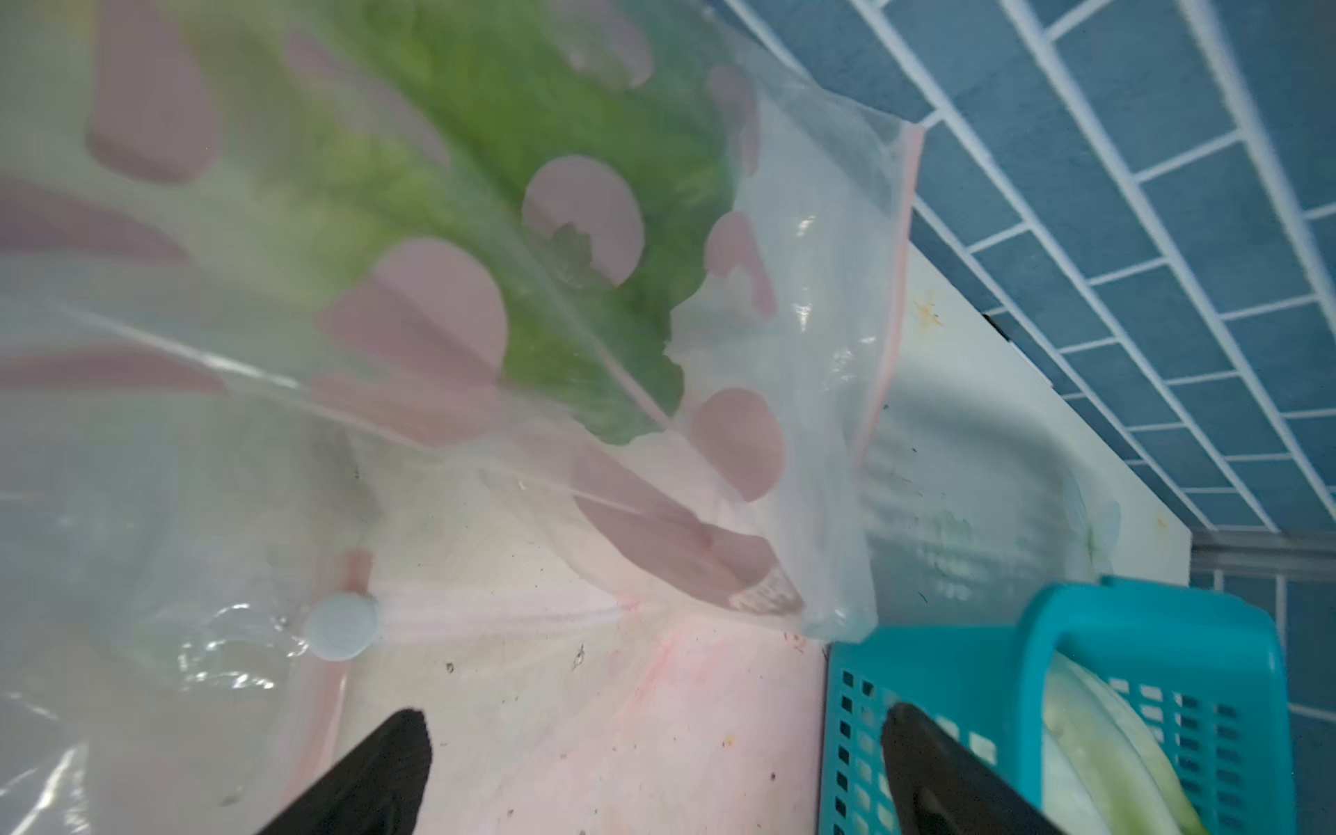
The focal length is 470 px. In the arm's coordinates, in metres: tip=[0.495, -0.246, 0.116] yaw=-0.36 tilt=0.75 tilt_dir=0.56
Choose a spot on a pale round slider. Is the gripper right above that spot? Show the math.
Pale round slider: at (342, 625)
Going straight down, the gripper lands at: (535, 617)
Offset right in the picture ≈ -0.059 m
Offset up in the picture ≈ 0.004 m
Picture right, in the arm's axes = (cos(yaw), sin(yaw)) = (cos(-0.36), sin(-0.36)) = (0.936, -0.352)
Picture up, in the arm's axes = (-sin(yaw), cos(yaw)) = (0.352, 0.936)
Move = offset right × picture right + offset up × picture up = -0.059 × (0.936, -0.352) + 0.004 × (0.352, 0.936) = (-0.054, 0.025) m
Target = tip + move = (0.495, -0.246) + (-0.054, 0.025) = (0.441, -0.221) m
Length of the move = √((-0.054)² + 0.025²) = 0.060 m
Lined up (within 0.02 m)? 0.060 ≥ 0.02, so no
